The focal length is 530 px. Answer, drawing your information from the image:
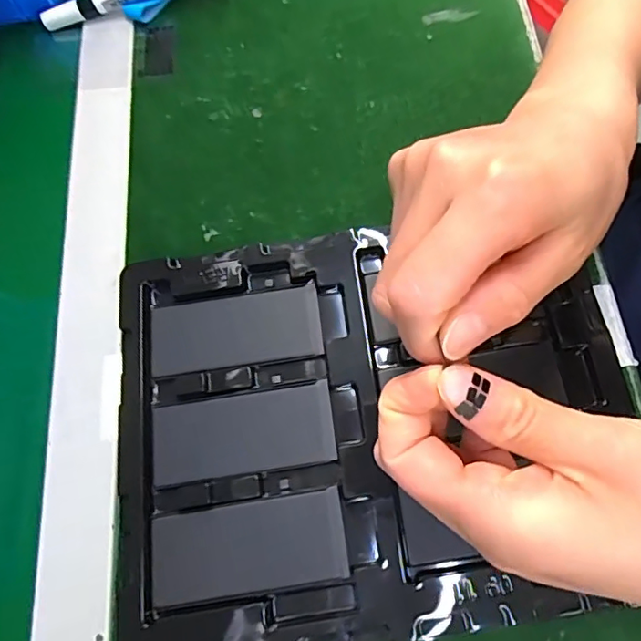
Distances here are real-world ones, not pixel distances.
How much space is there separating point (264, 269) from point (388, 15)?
0.738 ft

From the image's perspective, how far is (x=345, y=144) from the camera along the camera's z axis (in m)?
0.359

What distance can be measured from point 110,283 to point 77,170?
3.62 inches

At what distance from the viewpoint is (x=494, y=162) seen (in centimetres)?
15.5

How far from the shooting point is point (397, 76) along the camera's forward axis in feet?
1.211

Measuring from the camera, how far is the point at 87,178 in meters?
0.374

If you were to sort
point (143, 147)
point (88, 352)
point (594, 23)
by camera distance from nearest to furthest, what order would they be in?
1. point (594, 23)
2. point (88, 352)
3. point (143, 147)

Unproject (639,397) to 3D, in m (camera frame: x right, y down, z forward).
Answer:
(0.181, 0.043, 0.291)

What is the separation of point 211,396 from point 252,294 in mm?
64

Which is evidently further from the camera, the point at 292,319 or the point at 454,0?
the point at 454,0

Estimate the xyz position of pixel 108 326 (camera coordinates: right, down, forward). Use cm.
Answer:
(-12.7, 0.2, 33.7)

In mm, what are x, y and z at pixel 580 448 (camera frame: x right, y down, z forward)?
(77, 37, 154)

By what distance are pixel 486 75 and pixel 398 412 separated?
11.51 inches

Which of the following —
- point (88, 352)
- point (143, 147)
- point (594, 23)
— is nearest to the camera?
point (594, 23)

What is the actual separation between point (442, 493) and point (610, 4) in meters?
0.289

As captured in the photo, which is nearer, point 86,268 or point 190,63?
point 86,268

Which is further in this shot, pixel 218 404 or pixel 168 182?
pixel 168 182

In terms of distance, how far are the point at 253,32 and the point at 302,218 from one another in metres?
0.163

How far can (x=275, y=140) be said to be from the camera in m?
0.366

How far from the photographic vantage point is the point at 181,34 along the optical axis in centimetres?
39.7

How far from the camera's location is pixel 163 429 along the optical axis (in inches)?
12.16

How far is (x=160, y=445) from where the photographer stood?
0.307 m

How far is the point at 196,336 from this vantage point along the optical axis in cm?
32.3
